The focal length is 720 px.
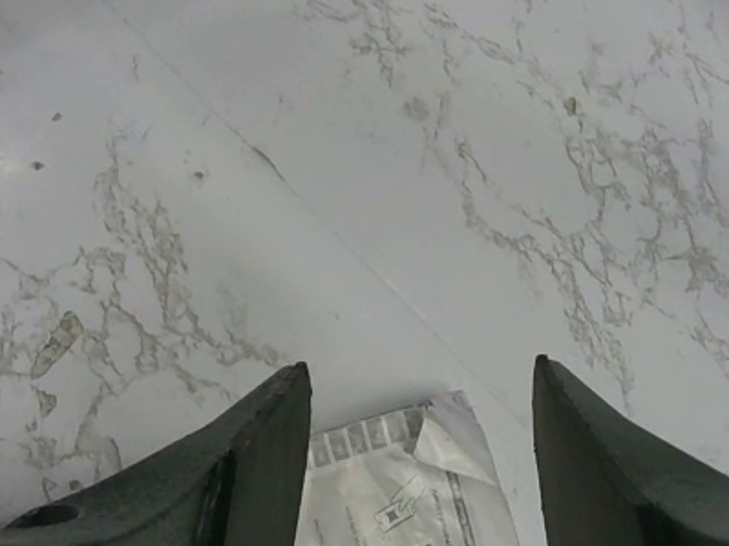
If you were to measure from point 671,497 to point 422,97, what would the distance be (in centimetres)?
30.5

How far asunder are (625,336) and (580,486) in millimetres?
273

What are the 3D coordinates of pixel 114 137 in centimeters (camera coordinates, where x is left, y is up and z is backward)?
(10.1, 5.5, -30.2)

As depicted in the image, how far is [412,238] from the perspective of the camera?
0.33 meters

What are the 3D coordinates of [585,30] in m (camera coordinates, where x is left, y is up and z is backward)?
(-0.131, 0.143, -0.415)

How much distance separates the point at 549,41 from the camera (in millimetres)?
401

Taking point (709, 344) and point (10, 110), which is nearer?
point (10, 110)

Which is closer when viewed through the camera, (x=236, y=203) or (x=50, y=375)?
(x=50, y=375)

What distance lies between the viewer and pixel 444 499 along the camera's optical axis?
0.28m

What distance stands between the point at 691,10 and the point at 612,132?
0.436ft

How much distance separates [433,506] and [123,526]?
0.731ft

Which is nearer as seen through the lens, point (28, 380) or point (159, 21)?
point (28, 380)

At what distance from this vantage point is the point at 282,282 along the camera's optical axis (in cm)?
30.4

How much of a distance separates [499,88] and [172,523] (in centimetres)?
34.1

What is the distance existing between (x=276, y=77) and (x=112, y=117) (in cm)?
7.5

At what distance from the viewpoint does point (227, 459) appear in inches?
3.71

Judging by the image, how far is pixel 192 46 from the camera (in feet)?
1.07

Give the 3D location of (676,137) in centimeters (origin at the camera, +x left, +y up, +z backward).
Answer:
(-18.5, 8.0, -41.0)

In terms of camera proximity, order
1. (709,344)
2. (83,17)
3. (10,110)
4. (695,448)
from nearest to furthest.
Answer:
(10,110) → (83,17) → (695,448) → (709,344)

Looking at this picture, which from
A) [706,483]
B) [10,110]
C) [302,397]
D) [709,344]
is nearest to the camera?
[706,483]

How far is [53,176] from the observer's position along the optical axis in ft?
0.95

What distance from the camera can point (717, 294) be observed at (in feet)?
1.25

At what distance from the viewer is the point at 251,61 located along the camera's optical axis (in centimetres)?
33.4
